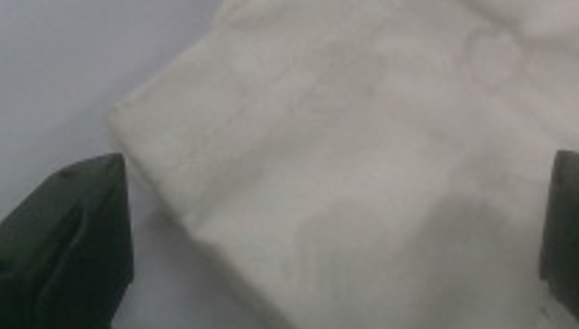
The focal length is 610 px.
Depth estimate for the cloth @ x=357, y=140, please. 9.2 centimeters
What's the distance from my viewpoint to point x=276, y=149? 8.9 centimeters
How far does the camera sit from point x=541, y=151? 9.8 centimeters
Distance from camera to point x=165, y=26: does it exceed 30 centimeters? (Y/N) N
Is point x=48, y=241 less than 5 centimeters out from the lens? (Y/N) N
